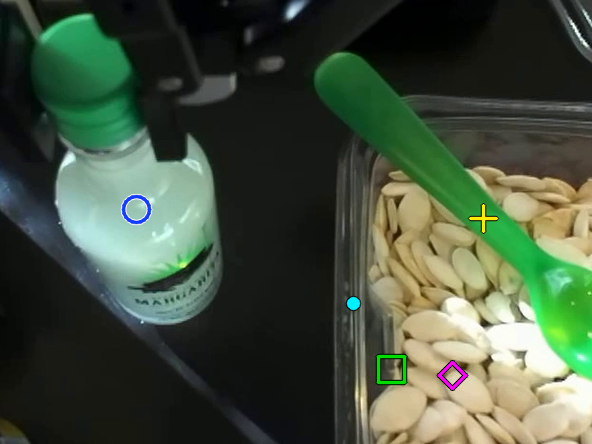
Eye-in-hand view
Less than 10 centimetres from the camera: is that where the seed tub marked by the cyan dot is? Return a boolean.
False
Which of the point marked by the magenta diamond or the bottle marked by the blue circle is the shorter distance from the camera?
The bottle marked by the blue circle.
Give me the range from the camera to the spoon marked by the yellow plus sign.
~24.9 centimetres.
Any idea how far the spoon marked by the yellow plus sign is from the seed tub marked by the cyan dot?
~5.4 centimetres.
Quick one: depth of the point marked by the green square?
~24.4 centimetres.
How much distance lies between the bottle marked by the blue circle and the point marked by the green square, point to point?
~10.9 centimetres.
